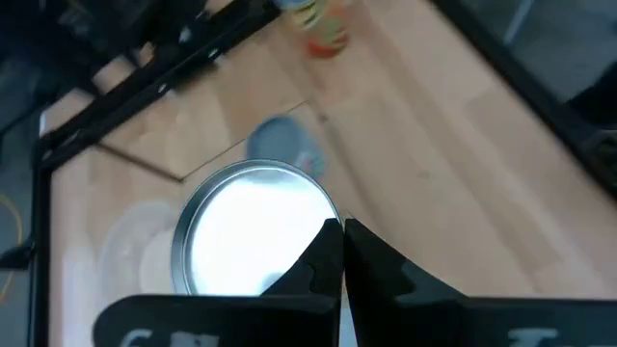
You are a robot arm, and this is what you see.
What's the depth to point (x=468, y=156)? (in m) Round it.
0.33

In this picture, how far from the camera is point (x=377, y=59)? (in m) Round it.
0.41

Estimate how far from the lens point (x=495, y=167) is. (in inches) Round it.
12

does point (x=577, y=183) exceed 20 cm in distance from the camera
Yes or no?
yes

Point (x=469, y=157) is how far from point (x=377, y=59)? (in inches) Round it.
7

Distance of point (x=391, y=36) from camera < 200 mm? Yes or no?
no

